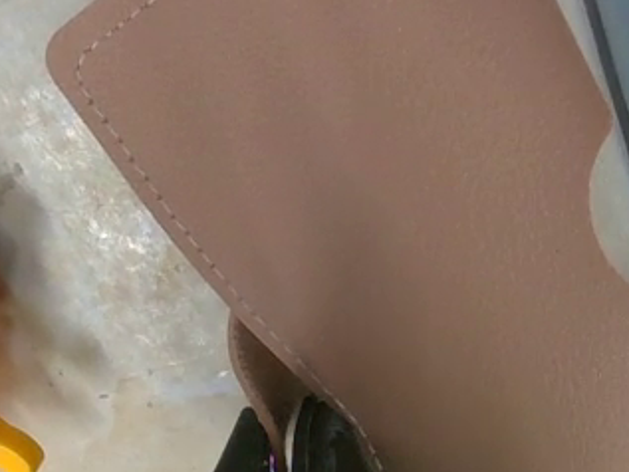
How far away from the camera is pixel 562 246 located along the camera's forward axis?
0.13 metres

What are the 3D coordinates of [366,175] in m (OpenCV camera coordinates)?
(0.007, -0.009, 0.126)

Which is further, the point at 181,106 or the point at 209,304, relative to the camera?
the point at 209,304

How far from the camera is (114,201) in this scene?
0.14 metres

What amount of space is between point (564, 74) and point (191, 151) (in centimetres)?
5.4

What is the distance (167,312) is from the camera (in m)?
0.15

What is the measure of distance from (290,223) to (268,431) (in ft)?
0.11

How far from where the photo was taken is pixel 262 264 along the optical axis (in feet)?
0.43

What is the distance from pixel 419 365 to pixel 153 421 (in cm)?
5.2

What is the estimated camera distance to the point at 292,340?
13.4cm

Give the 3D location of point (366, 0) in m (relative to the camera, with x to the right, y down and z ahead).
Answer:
(0.007, -0.031, 0.119)

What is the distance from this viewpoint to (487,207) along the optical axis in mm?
127

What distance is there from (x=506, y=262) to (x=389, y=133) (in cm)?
2.6

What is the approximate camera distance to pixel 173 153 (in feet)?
0.41

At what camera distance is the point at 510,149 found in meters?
0.12

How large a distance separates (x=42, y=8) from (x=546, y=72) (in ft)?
0.24

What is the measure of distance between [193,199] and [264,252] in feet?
0.04

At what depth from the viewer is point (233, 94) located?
0.404 ft

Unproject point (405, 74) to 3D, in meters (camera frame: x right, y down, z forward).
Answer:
(0.013, -0.022, 0.122)
